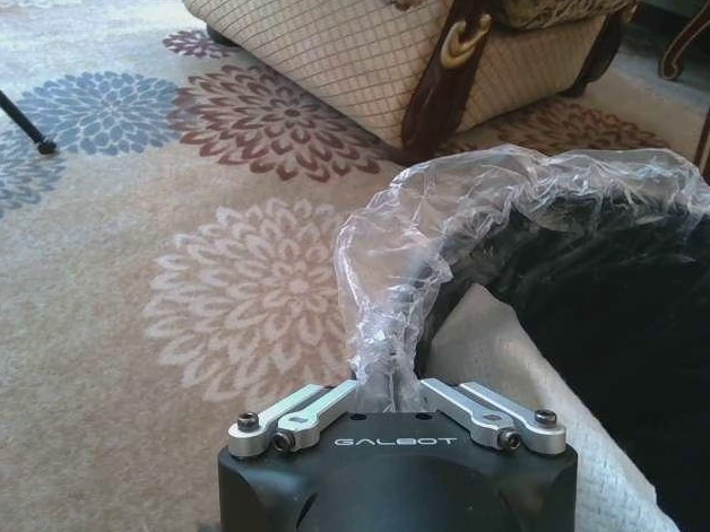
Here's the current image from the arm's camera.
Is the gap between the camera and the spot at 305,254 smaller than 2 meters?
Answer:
yes
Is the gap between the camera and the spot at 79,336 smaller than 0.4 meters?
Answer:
no
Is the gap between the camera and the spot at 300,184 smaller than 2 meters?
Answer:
yes
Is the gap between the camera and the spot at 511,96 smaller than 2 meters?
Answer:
yes
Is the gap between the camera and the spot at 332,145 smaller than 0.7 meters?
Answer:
no
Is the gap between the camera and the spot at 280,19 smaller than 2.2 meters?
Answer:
yes
